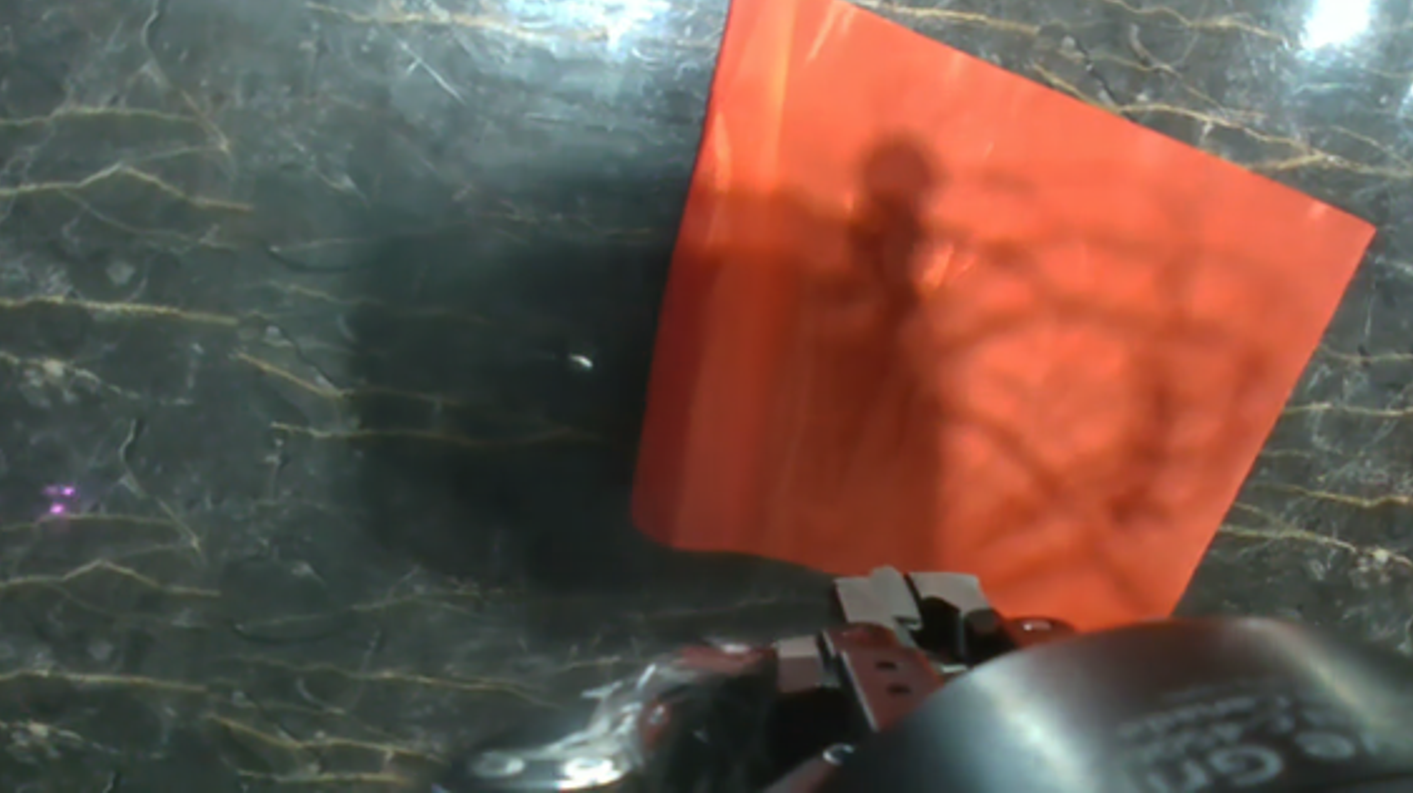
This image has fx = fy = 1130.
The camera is 39.9 centimeters above the table.
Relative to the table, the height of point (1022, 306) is 0.0 centimeters.
